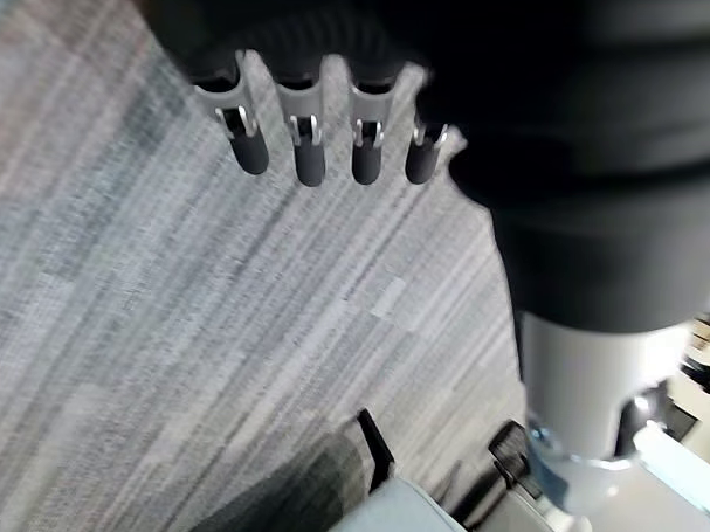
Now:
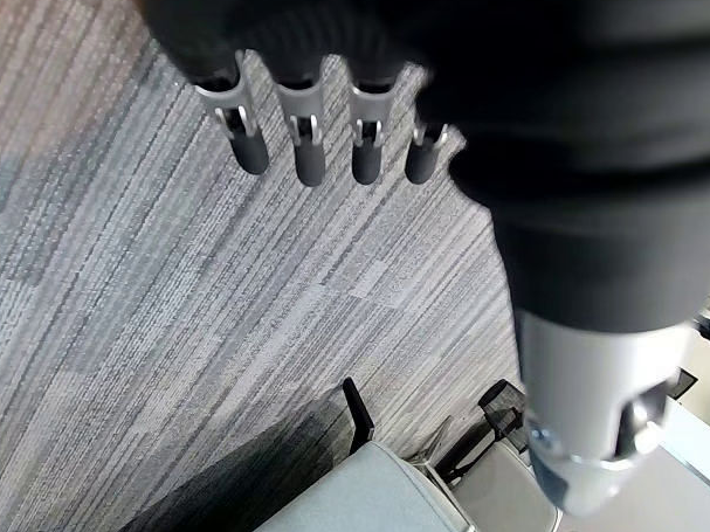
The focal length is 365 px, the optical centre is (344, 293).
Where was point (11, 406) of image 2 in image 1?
[25, 422]
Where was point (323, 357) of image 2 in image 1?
[340, 382]
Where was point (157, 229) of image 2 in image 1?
[197, 230]
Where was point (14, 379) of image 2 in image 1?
[33, 390]
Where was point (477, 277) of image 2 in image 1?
[488, 302]
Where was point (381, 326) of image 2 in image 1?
[398, 351]
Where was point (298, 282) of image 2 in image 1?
[323, 296]
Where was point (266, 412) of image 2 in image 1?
[280, 445]
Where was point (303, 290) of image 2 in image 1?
[326, 305]
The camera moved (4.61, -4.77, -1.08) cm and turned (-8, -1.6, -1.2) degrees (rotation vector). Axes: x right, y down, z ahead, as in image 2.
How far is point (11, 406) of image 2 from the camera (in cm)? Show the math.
In image 1: (25, 422)
Lens distortion: small
With the camera's turn undone = (25, 422) rotated by (8, 1.6, 1.2) degrees = (52, 359)
Disparity in y = 359 − 406 = -47 px
Pixels from centre = 359 − 293 = 66 px
Depth = (focal length × move down − pixels from centre × move ahead) ÷ disparity = (365 × (-4.77) − 66 × (-1.08)) ÷ (-47) = (-1741.05 − (-71.28)) ÷ (-47) = -1669.77 ÷ (-47) = 35.5 cm
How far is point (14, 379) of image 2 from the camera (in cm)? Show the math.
In image 1: (33, 390)
Lens distortion: small
With the camera's turn undone = (33, 390) rotated by (8, 1.6, 1.2) degrees = (56, 329)
Disparity in y = 329 − 379 = -50 px
Pixels from centre = 329 − 293 = 36 px
Depth = (focal length × move down − pixels from centre × move ahead) ÷ disparity = (365 × (-4.77) − 36 × (-1.08)) ÷ (-50) = (-1741.05 − (-38.88)) ÷ (-50) = -1702.17 ÷ (-50) = 34.0 cm
